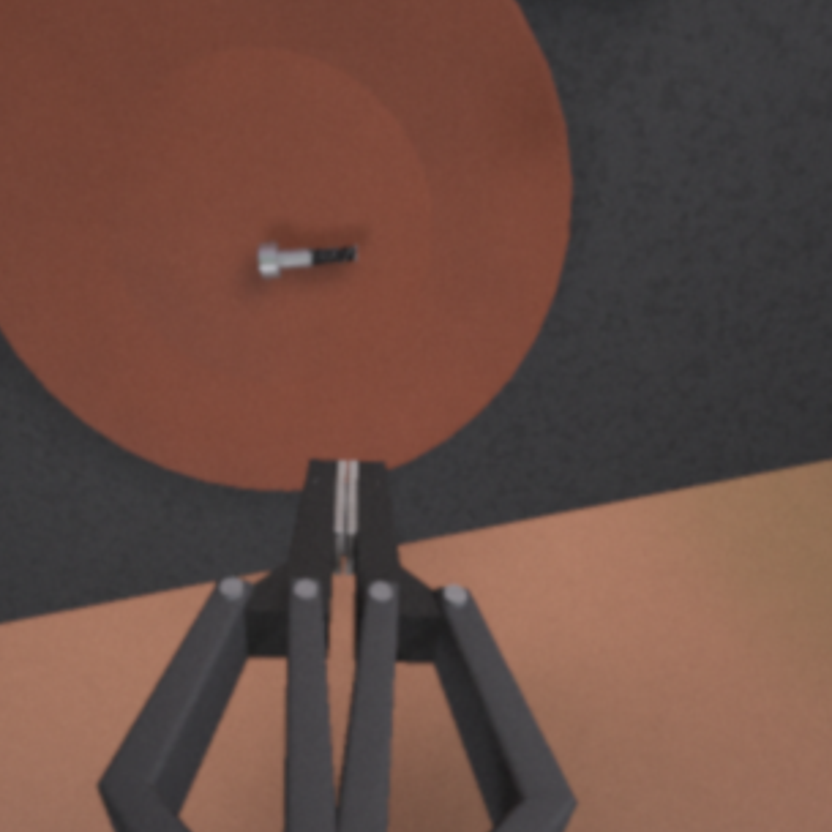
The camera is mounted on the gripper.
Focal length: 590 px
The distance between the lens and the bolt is two hundred forty-seven millimetres.
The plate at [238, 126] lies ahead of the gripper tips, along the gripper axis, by one hundred twenty-four millimetres.
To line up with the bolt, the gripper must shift left.
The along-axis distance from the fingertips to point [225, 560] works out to one hundred twenty-three millimetres.
